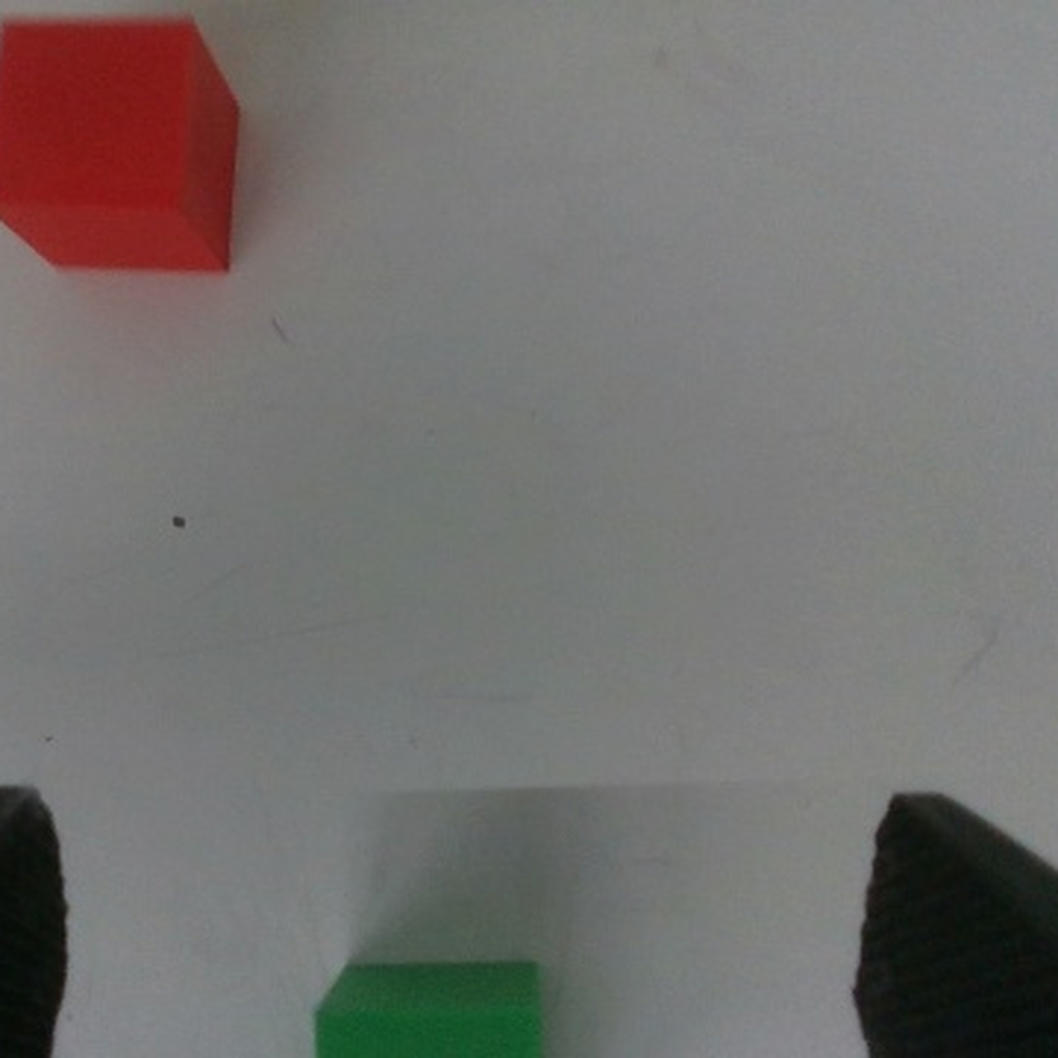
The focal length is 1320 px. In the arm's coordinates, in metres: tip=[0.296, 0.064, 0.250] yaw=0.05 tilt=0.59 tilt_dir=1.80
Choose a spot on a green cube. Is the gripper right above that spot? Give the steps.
Green cube: at (421, 1009)
Spot straight below the gripper: (523, 864)
Error right in the image ≈ -0.023 m
Error up in the image ≈ -0.032 m
Image right, in the arm's axes = (cos(yaw), sin(yaw)) = (cos(0.05), sin(0.05)) = (0.999, 0.050)
Image up, in the arm's axes = (-sin(yaw), cos(yaw)) = (-0.050, 0.999)
Move = error right * image right + error up * image up = -0.023 * (0.999, 0.050) + (-0.032) * (-0.050, 0.999) = (-0.021, -0.033) m
Goal = tip + move = (0.296, 0.064) + (-0.021, -0.033) = (0.275, 0.031) m
Length of the move = sqrt((-0.021)^2 + (-0.033)^2) = 0.039 m
Lined up (within 0.02 m)? 0.039 >= 0.02, so no
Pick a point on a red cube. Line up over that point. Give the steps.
Red cube: at (113, 101)
Spot straight below the gripper: (523, 864)
Error right in the image ≈ -0.094 m
Error up in the image ≈ 0.184 m
Image right, in the arm's axes = (cos(yaw), sin(yaw)) = (cos(0.05), sin(0.05)) = (0.999, 0.050)
Image up, in the arm's axes = (-sin(yaw), cos(yaw)) = (-0.050, 0.999)
Move = error right * image right + error up * image up = -0.094 * (0.999, 0.050) + 0.184 * (-0.050, 0.999) = (-0.103, 0.179) m
Goal = tip + move = (0.296, 0.064) + (-0.103, 0.179) = (0.193, 0.243) m
Length of the move = sqrt((-0.103)^2 + 0.179^2) = 0.207 m
Lined up to begin with (within 0.02 m)? 0.207 >= 0.02, so no
